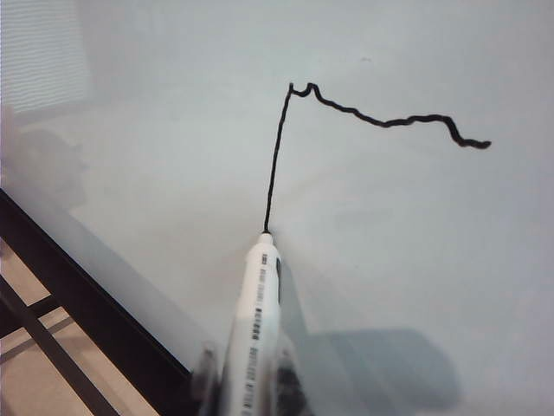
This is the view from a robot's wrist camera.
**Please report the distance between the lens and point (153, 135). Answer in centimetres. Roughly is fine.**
23cm

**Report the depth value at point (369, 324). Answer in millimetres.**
166mm

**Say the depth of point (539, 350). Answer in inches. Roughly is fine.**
5in

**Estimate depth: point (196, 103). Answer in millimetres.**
189mm

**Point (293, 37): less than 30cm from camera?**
yes

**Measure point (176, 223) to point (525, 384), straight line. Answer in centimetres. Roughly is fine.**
19cm

